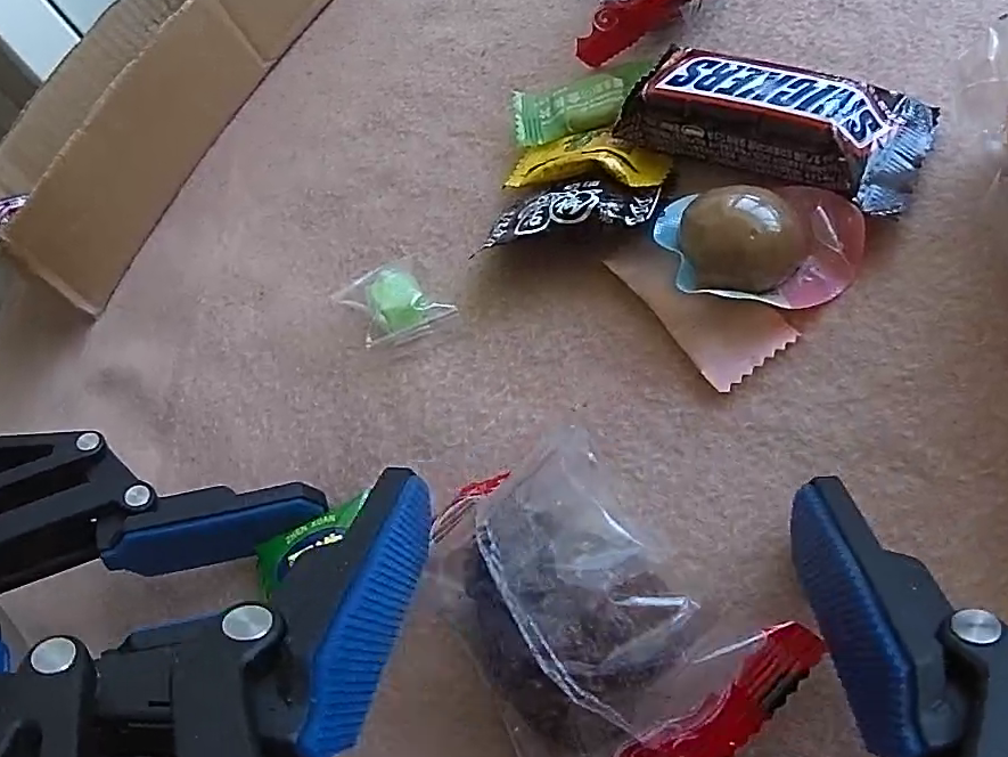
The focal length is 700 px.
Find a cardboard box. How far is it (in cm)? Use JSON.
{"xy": [154, 82], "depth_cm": 25.1}
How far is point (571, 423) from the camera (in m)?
0.151
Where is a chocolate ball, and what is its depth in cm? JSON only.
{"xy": [743, 237], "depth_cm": 14.3}
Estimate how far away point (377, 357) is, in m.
0.180
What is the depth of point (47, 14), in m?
0.310
